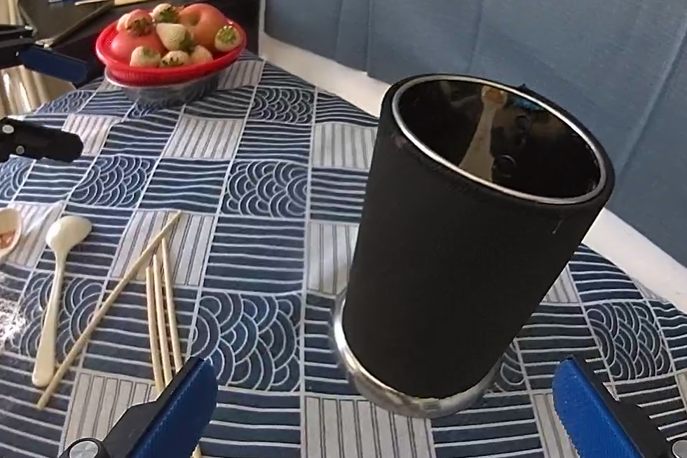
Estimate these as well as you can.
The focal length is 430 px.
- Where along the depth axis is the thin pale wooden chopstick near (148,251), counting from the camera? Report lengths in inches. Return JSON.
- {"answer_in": 11.3}
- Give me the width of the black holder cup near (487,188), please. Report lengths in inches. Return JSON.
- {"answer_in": 3.6}
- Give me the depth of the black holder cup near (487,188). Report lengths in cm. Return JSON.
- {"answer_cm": 14.0}
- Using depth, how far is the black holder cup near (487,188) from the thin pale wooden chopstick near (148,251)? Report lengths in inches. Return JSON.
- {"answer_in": 10.1}
